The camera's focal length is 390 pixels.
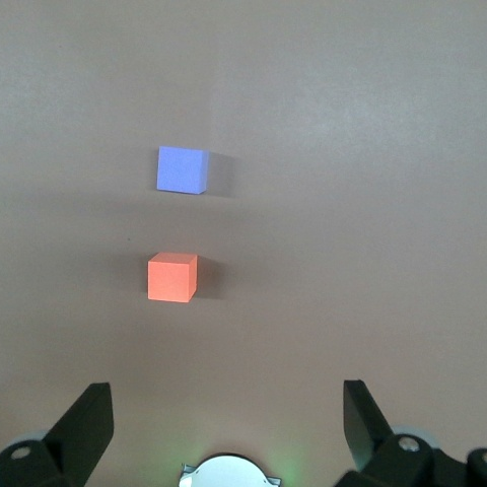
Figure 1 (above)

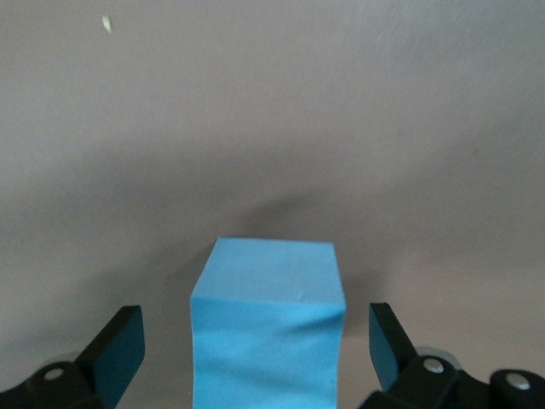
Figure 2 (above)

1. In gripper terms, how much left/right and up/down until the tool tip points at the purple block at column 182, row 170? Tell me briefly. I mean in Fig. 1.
8.6 centimetres to the left and 11.8 centimetres up, roughly.
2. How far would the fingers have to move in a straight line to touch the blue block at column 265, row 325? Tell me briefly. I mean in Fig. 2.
About 2.9 centimetres straight-line.
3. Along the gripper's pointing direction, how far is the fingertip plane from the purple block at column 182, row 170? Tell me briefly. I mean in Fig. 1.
40.3 centimetres more.
